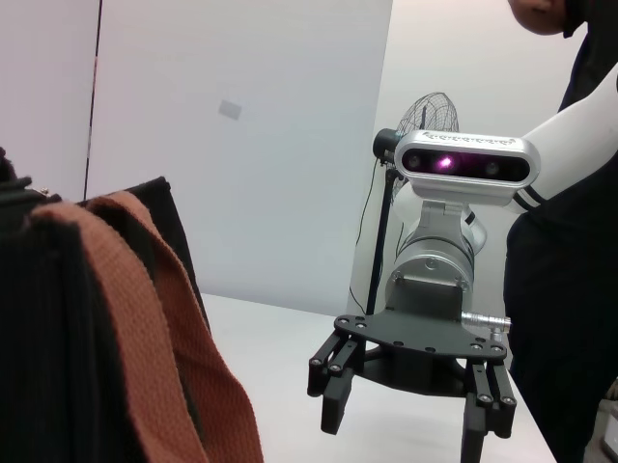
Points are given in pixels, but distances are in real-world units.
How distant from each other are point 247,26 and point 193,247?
0.322 meters

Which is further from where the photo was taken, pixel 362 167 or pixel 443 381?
pixel 362 167

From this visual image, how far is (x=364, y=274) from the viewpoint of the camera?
3.110 metres

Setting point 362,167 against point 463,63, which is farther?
point 463,63

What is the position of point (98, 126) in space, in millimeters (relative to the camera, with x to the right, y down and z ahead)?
(-297, -156, 860)

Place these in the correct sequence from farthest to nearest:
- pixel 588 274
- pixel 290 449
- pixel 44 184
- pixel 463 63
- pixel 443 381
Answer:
1. pixel 463 63
2. pixel 588 274
3. pixel 44 184
4. pixel 290 449
5. pixel 443 381

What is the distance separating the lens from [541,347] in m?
1.226

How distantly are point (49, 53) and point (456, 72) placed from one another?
7.312 ft

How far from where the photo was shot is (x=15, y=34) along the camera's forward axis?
68.1cm

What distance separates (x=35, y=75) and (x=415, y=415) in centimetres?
59.1

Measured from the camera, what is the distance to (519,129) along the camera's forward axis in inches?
105.34

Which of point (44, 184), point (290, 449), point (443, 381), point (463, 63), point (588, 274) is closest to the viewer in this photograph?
point (443, 381)

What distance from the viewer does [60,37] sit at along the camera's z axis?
0.760 m

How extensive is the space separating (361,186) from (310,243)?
110 millimetres

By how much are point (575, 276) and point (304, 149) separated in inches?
24.85

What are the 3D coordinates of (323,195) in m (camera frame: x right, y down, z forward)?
(0.029, -0.055, 0.834)

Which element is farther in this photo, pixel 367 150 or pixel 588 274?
pixel 588 274

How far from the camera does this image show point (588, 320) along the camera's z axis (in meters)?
1.149

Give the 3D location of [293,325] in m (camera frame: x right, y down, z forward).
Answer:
(-0.012, 0.119, 0.761)

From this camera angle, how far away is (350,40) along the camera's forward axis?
2.615 feet

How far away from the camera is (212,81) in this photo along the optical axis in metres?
0.829

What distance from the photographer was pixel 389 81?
271.1 centimetres

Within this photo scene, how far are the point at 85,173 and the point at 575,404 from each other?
3.508 feet
